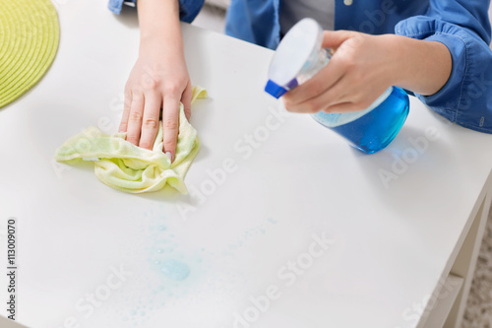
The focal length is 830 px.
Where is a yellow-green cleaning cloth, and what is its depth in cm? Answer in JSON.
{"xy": [134, 158], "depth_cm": 118.2}
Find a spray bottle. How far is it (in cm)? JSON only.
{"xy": [346, 124], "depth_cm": 113.0}
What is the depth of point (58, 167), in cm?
119.5
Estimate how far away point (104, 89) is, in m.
1.292
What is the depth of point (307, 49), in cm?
95.4
